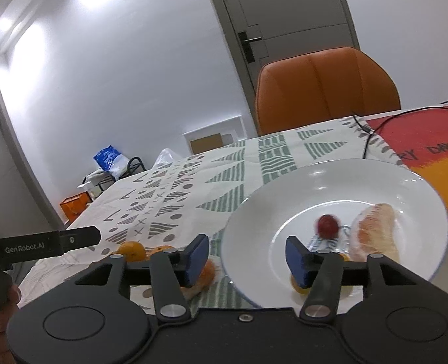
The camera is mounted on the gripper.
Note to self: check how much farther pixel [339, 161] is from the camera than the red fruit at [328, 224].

5.6 centimeters

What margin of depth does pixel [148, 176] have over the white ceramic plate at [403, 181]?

40.8 centimeters

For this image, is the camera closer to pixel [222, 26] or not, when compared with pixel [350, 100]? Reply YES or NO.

NO

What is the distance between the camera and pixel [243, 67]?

156.3 centimeters

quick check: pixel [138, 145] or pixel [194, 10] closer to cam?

pixel [194, 10]

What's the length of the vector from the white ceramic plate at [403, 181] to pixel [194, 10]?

175.3 centimeters

